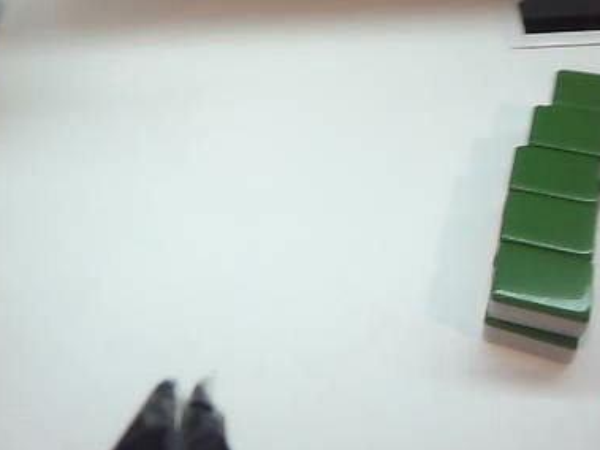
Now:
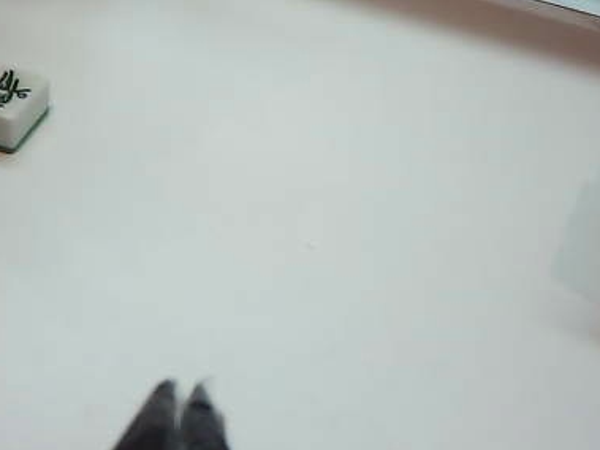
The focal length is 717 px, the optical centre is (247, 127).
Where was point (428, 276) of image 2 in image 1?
[317, 360]
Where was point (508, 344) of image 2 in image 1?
[390, 411]
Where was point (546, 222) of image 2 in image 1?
[420, 247]
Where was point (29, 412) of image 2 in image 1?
out of view
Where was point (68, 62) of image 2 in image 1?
out of view
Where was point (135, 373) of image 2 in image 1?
out of view
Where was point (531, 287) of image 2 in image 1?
[408, 335]
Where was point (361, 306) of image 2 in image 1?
[263, 420]
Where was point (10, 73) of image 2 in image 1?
out of view
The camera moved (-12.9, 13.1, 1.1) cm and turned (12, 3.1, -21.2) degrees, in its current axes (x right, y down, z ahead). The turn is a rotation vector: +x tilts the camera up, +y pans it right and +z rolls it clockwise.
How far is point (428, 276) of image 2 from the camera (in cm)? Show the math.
Same point in image 1: (317, 360)
Lens distortion: small
Without the rotation = (317, 360) rotated by (-12, -3.1, 21.2) degrees = (157, 541)
Shift in x = 157 − 428 = -271 px
Pixels from centre = 157 − 247 = -90 px
Depth = (focal length × move right − pixels from centre × move ahead) / shift = (717 × (-12.9) − (-90) × 1.1) / (-271) = (-9249.3 − (-99)) / (-271) = -9150.3 / (-271) = 33.8 cm
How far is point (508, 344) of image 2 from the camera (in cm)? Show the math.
Same point in image 1: (390, 411)
Lens distortion: small
Without the rotation = (390, 411) rotated by (-12, -3.1, 21.2) degrees = (211, 629)
Shift in x = 211 − 508 = -297 px
Pixels from centre = 211 − 247 = -36 px
Depth = (focal length × move right − pixels from centre × move ahead) / shift = (717 × (-12.9) − (-36) × 1.1) / (-297) = (-9249.3 − (-39.6)) / (-297) = -9209.7 / (-297) = 31.0 cm
